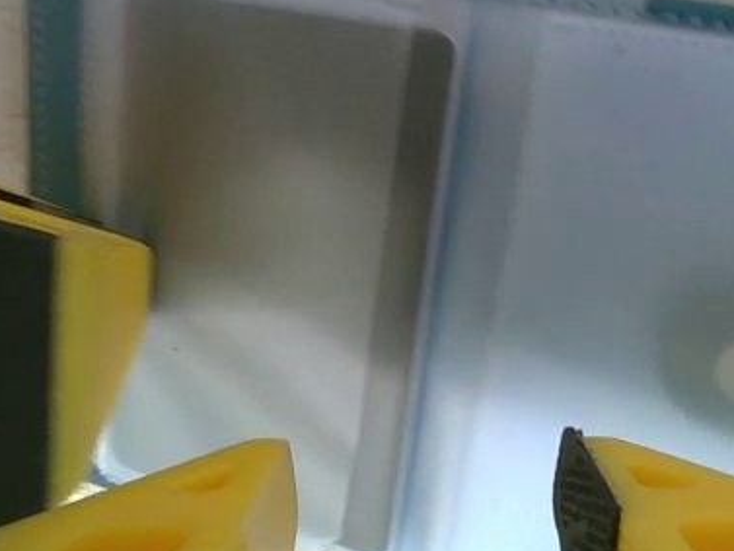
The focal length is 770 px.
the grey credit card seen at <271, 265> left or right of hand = Left
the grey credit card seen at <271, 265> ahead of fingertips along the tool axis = 4.4 centimeters
